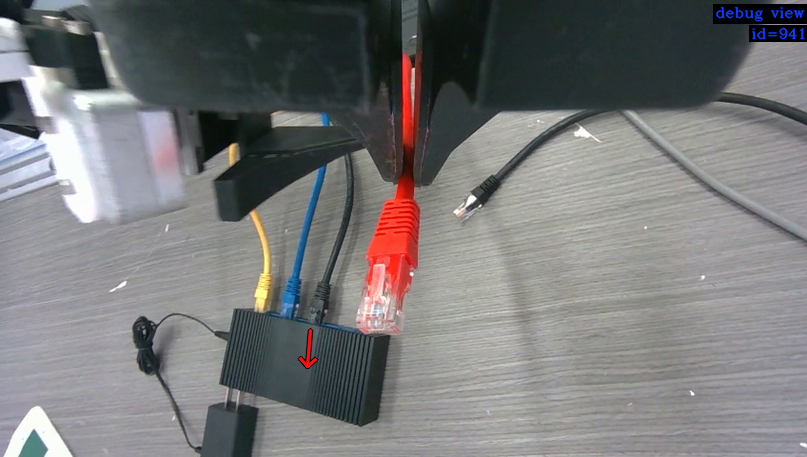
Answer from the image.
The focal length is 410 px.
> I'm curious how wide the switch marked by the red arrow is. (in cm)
7 centimeters
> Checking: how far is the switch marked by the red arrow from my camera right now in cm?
32 centimeters
